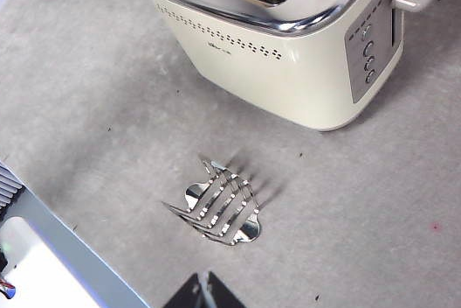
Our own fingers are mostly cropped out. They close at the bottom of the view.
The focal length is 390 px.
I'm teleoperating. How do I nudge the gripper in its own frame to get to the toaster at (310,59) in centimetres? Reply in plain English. Measured from the fingertips in the gripper frame, the toaster at (310,59) lies 9.0 centimetres to the right, 6.7 centimetres up and 25.1 centimetres forward.
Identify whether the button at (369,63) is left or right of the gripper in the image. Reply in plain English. Aligning the TCP with the button at (369,63) requires a shift to the right.
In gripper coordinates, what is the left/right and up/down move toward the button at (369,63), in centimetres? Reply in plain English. To line the gripper up with the button at (369,63) in its own frame, it should move 15.6 centimetres to the right and 6.3 centimetres up.
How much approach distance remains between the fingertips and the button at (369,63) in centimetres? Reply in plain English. The fingertips would draw even with the button at (369,63) after a forward move of 29.2 centimetres.
